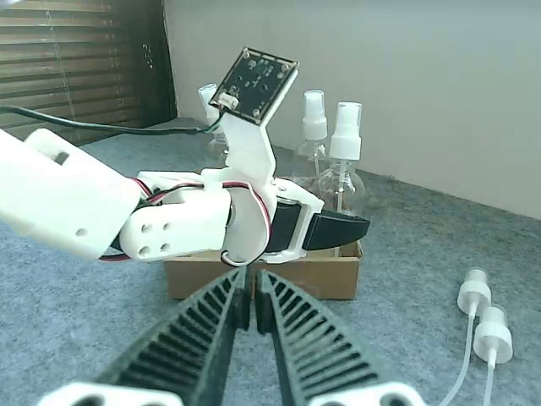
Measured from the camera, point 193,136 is 68 cm away.
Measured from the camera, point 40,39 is 57 cm away.
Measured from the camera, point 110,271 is 35 cm away.
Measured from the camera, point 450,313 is 30 cm away.
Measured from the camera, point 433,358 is 26 cm away.
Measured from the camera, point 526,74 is 38 cm away.
